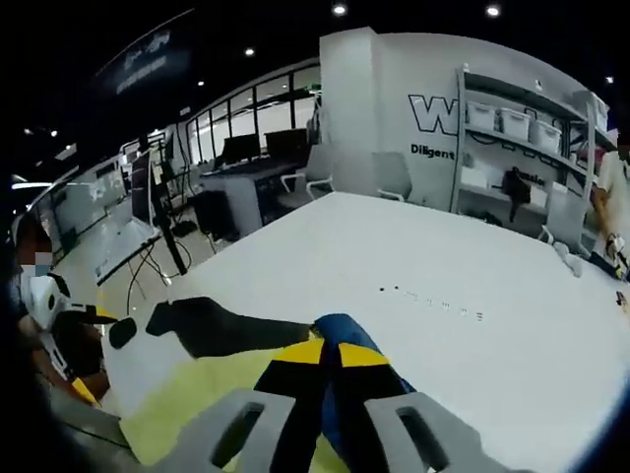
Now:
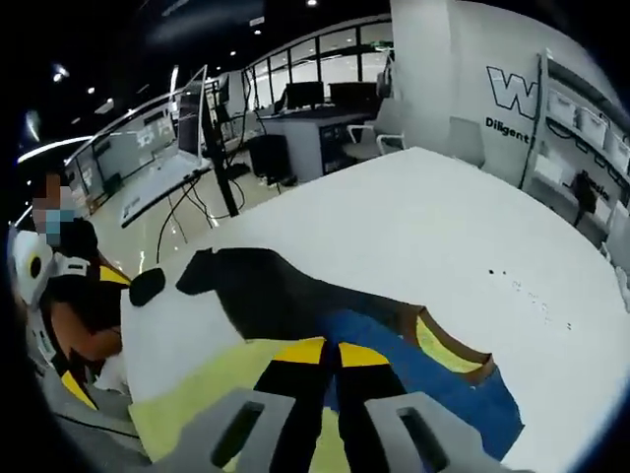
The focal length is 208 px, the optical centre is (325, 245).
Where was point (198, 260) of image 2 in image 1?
[159, 310]
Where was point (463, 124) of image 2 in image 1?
[388, 157]
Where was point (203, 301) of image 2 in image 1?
[166, 339]
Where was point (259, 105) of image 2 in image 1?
[202, 159]
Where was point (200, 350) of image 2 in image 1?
[168, 371]
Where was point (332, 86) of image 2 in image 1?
[267, 135]
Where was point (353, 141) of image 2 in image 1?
[287, 190]
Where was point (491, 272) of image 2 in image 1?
[385, 289]
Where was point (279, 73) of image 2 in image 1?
[219, 124]
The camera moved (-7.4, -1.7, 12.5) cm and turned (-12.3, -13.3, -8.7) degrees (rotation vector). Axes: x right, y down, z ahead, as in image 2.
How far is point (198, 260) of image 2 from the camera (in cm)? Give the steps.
Same point in image 1: (159, 310)
Lens distortion: too large to triangulate
Estimated depth: about 34.2 cm
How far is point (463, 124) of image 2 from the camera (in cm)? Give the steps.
Same point in image 1: (388, 157)
Lens distortion: too large to triangulate
Estimated depth: about 123.0 cm
